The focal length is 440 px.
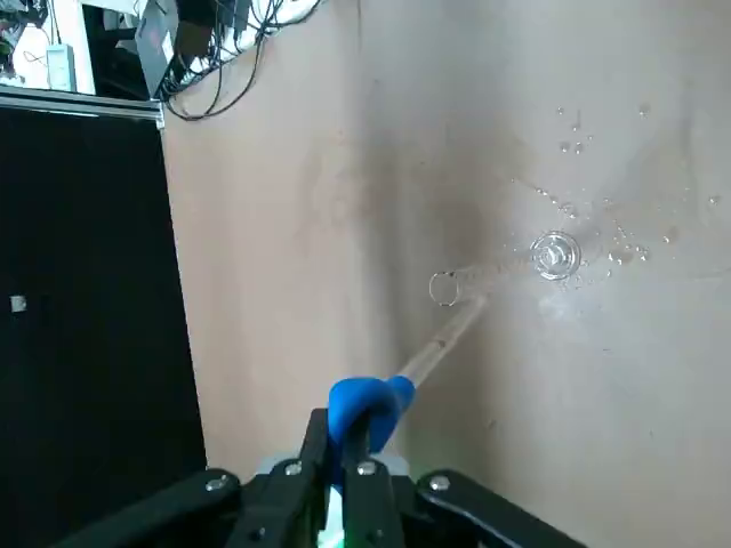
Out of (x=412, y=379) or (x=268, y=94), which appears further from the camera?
(x=268, y=94)

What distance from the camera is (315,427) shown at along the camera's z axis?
134 millimetres

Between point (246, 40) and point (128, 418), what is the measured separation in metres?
1.063

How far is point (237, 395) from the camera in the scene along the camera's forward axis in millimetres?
1209

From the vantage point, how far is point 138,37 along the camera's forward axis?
121.8 cm

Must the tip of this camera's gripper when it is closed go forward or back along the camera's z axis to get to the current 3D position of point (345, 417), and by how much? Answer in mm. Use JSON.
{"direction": "back", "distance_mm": 20}

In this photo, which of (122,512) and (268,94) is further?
(268,94)

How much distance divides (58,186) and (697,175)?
4.379 ft

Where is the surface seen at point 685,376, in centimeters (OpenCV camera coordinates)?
(33.7, 10.6, 46.4)

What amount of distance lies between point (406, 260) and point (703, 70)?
0.426 meters

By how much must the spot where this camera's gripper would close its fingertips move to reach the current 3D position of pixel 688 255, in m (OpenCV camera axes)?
(0.336, -0.076, 0.291)

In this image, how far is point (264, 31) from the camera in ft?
2.899

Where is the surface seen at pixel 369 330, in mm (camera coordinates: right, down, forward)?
(4, 98, 797)

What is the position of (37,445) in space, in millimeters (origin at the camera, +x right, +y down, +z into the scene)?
(-834, 430, 1110)

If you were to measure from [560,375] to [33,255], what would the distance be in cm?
122.5

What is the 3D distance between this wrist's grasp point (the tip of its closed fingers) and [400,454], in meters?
0.688

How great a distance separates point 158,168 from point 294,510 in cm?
141.9

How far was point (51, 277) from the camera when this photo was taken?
1.130 meters

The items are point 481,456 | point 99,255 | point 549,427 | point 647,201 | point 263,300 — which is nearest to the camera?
point 647,201

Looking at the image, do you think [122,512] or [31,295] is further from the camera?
[31,295]

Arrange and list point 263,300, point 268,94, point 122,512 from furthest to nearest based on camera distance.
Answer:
point 263,300 > point 268,94 > point 122,512

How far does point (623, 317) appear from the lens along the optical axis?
1.634 feet

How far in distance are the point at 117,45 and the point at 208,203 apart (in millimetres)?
1269

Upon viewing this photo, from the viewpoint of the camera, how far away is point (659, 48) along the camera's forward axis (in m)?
0.437

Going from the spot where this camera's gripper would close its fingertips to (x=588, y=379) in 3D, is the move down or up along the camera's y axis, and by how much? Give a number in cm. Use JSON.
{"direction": "down", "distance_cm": 7.2}

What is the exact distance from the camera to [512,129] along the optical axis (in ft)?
1.823

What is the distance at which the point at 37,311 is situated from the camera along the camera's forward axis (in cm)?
110.7
